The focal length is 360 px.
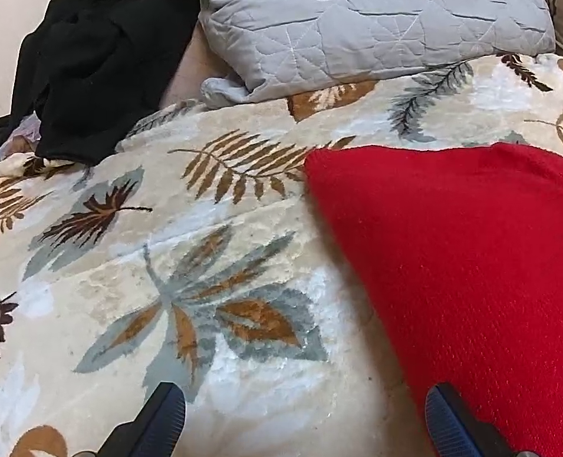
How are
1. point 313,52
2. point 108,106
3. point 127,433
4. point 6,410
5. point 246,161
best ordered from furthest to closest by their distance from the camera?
point 108,106 → point 313,52 → point 246,161 → point 6,410 → point 127,433

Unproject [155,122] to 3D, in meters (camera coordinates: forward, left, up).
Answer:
(0.477, 0.177, 0.154)

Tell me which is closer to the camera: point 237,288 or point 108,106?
point 237,288

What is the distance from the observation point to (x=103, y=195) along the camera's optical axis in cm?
36.1

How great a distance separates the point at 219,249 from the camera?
0.258 m

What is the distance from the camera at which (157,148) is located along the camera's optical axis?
411 millimetres

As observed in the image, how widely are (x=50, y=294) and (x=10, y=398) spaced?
0.317 ft

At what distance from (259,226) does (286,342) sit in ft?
0.339

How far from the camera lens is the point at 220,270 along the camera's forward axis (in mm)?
242

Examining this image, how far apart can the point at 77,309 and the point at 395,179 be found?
0.783 feet

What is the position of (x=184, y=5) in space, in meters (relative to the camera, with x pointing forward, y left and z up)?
(0.481, 0.154, 0.360)

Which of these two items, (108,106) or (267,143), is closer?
(267,143)

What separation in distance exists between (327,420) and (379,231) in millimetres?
95

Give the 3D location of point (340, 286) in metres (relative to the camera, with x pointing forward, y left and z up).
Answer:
(0.210, -0.035, -0.034)

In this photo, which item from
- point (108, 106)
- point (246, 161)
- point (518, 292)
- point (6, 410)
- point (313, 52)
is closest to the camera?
point (518, 292)

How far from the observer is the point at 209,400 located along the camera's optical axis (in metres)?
0.170

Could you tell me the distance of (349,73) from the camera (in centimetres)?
41.1

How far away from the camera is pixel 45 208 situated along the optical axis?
0.393 m

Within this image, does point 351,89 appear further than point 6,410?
Yes

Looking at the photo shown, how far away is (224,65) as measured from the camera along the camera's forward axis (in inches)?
20.21

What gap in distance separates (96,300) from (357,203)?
0.197 metres

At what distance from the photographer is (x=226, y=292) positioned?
0.738 ft

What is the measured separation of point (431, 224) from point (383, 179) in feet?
0.190
